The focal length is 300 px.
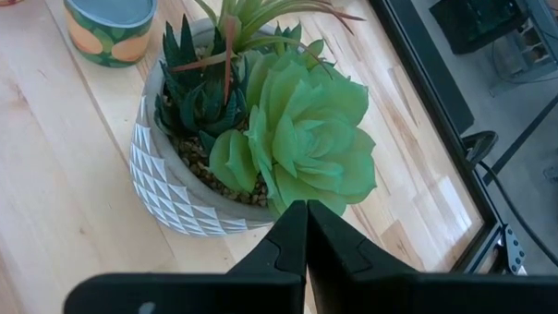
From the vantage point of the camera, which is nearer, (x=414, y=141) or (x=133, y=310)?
(x=133, y=310)

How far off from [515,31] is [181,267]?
10.433 ft

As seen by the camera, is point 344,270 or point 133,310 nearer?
point 133,310

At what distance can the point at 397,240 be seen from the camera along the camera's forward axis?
0.38 metres

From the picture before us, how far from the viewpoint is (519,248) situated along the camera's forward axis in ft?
1.59

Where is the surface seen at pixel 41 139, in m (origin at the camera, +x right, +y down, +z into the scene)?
(-0.180, -0.013, 0.227)

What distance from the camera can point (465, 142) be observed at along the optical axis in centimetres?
50.5

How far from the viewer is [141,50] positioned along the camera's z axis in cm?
27.0

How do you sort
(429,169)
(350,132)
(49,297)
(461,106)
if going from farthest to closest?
(461,106)
(429,169)
(49,297)
(350,132)

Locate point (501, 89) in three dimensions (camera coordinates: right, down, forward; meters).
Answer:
(1.855, -0.567, 2.520)

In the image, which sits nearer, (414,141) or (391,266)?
(391,266)

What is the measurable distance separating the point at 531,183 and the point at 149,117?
297.4 cm

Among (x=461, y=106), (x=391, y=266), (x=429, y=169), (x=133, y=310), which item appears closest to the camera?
(x=133, y=310)

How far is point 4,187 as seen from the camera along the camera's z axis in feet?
0.68

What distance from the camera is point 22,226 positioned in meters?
0.21

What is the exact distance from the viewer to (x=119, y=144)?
25.3 centimetres

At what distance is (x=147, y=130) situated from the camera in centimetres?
15.2

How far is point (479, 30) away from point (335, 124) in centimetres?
268.8

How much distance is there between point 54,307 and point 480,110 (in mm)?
2664

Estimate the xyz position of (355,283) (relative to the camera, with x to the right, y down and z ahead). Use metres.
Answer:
(0.014, 0.024, 0.057)

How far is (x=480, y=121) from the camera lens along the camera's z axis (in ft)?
7.20

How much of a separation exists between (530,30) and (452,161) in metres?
2.61

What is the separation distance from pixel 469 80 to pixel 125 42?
261.7 cm
